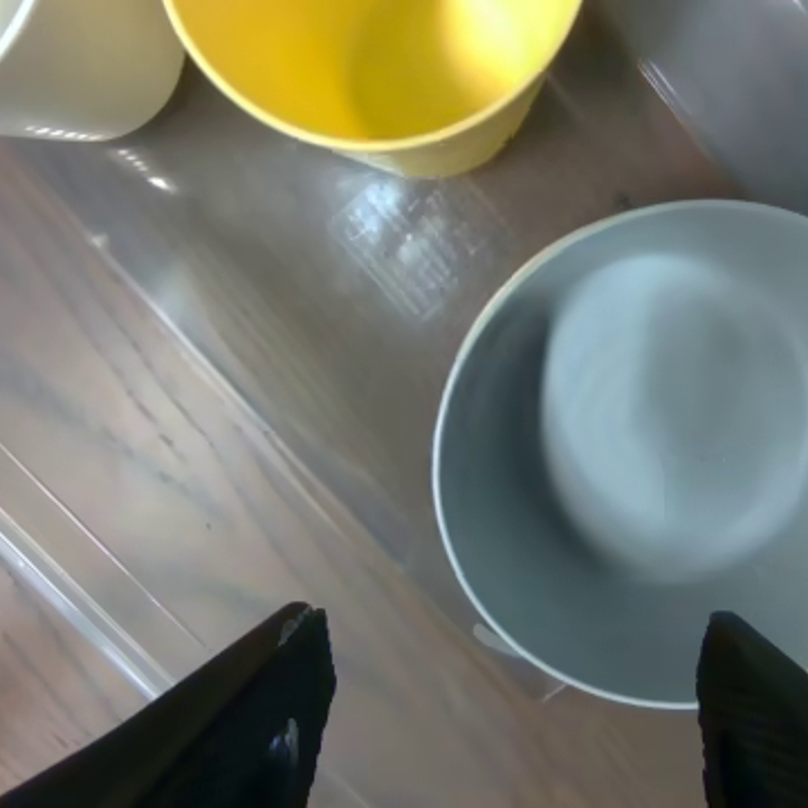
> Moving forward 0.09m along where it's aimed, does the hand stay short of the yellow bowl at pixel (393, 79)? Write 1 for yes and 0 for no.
1
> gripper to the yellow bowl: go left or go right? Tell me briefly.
Left, judging by the image.
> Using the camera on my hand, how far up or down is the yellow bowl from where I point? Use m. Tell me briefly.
Shift 0.068m up to line up.
